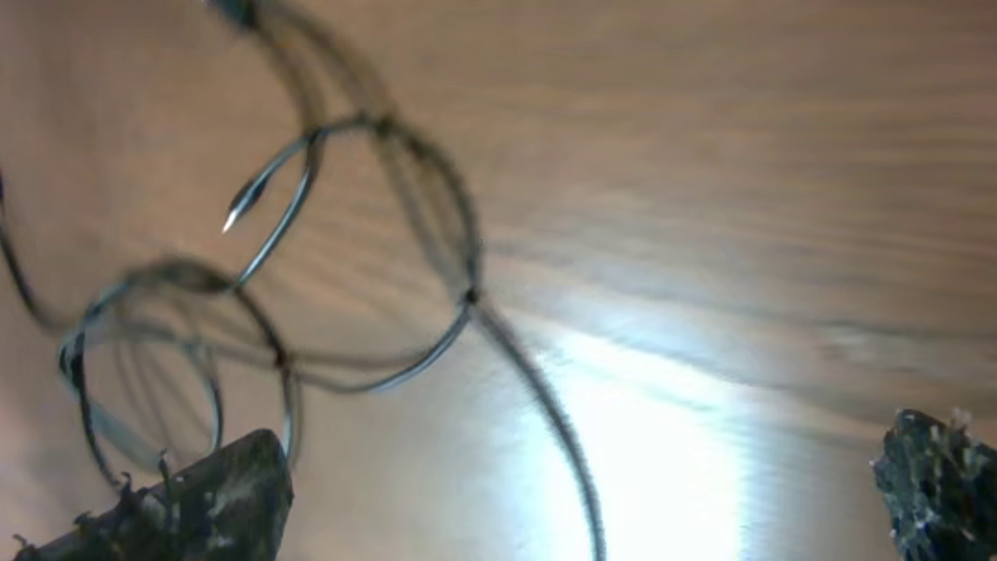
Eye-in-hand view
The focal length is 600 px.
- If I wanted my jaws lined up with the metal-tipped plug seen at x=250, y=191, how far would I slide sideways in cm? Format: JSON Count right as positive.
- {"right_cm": -18.2}
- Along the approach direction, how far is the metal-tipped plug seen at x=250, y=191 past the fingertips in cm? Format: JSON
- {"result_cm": 25.2}
